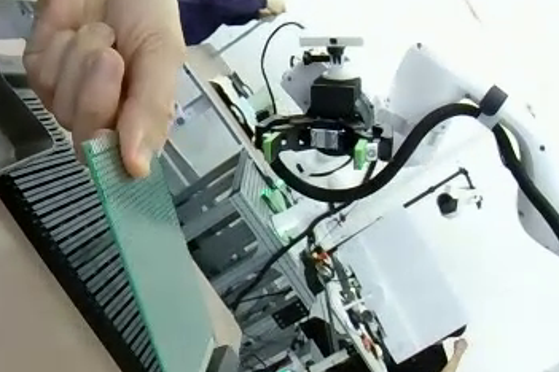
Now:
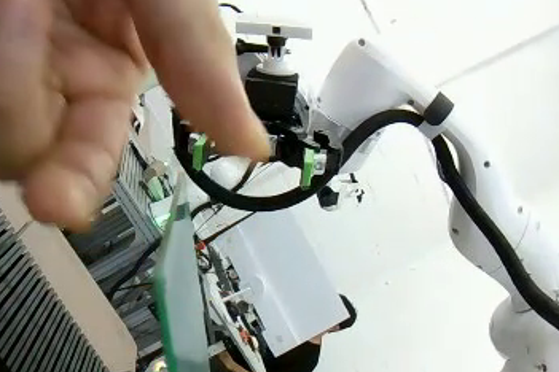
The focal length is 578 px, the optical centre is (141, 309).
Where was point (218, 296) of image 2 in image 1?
[340, 304]
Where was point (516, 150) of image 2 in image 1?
out of view
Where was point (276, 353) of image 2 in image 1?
[397, 360]
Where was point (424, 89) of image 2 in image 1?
[478, 83]
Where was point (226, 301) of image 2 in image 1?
[348, 308]
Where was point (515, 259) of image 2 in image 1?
out of view
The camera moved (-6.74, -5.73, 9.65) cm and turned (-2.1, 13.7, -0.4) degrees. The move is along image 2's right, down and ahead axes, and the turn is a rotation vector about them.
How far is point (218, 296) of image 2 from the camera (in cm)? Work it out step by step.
In image 1: (340, 304)
Lens distortion: too large to triangulate
Depth ≈ 304.4 cm
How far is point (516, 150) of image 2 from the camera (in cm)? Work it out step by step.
In image 1: out of view, so can't triangulate
Depth ≈ 397.0 cm
